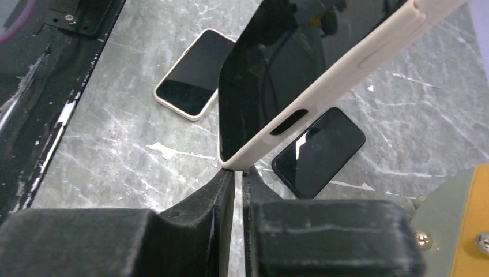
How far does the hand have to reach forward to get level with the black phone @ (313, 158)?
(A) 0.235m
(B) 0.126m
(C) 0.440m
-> B
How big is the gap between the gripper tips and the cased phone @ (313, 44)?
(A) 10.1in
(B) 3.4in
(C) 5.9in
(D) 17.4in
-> B
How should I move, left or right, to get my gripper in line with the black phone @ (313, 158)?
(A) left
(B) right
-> B
